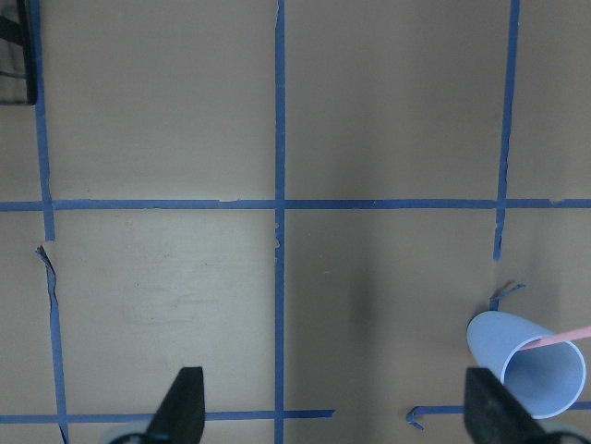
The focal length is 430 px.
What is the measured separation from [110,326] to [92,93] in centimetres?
24.5

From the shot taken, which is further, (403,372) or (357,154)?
(403,372)

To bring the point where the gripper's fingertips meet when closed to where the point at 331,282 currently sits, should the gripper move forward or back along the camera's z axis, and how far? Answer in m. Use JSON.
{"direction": "forward", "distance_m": 0.310}

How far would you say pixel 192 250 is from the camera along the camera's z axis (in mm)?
458

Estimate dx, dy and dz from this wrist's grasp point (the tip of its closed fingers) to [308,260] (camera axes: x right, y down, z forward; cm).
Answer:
(-0.1, -1.8, 30.5)

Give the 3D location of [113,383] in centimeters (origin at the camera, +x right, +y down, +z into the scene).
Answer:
(-20.5, 17.7, 47.4)

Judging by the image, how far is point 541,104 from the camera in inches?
17.89

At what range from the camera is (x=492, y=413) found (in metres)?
0.124

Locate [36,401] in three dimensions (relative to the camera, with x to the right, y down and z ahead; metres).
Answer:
(-0.290, 0.197, 0.472)

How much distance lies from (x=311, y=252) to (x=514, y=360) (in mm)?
243

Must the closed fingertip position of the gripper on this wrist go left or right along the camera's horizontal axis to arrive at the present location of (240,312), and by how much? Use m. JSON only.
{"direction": "left", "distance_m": 0.075}

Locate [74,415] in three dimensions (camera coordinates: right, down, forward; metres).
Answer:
(-0.250, 0.214, 0.477)

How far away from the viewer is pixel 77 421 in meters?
0.478

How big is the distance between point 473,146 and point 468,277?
0.143 metres

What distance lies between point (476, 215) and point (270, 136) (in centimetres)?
24.0

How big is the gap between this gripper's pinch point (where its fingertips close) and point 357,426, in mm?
381

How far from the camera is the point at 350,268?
46.9 centimetres

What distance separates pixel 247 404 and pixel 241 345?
0.070 metres

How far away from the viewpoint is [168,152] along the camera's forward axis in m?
0.444

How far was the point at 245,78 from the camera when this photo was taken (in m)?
0.438

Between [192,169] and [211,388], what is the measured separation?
244mm

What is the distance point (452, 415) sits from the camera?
0.497 metres

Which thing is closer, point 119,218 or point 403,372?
point 119,218

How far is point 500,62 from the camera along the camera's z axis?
1.466 ft
